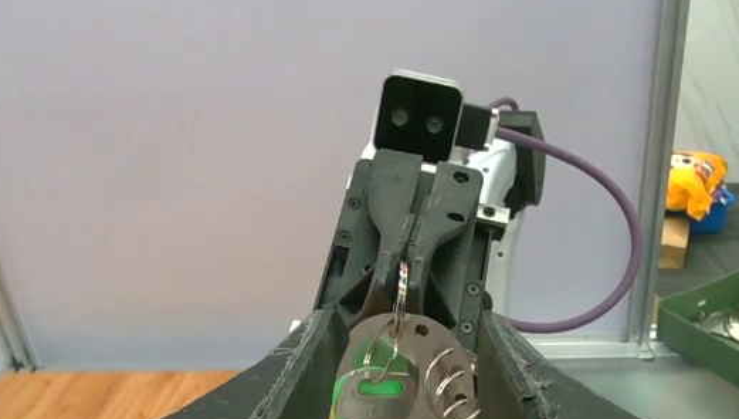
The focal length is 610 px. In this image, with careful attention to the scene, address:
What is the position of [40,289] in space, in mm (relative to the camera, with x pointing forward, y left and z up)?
(1018, 531, -130)

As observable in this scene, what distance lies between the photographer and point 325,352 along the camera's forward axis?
127mm

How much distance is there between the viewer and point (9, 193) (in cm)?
96.0

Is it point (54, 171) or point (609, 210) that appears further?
point (54, 171)

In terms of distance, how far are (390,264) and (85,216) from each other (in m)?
0.88

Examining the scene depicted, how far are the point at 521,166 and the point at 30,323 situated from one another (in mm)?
894

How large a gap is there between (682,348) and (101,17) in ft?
3.06

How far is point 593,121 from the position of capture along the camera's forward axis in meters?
0.81

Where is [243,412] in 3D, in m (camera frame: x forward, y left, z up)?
(0.086, 0.018, -0.029)

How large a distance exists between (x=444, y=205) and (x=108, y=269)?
85.7cm

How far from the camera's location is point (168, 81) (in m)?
0.86

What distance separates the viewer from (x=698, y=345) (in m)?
0.84

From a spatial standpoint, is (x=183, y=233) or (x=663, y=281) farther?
(x=663, y=281)

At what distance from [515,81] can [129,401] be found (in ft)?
2.33

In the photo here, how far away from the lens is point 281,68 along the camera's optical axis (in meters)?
0.84

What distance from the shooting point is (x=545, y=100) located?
808mm

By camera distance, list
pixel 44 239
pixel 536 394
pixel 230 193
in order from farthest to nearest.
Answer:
1. pixel 44 239
2. pixel 230 193
3. pixel 536 394

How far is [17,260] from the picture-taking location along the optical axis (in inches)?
39.53

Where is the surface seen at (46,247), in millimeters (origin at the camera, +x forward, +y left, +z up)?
(989, 505, -62)

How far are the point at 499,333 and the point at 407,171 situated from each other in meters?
0.16

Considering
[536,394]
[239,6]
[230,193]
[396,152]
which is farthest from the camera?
[230,193]

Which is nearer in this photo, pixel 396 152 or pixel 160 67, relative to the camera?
pixel 396 152

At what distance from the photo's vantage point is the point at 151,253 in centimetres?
96.8
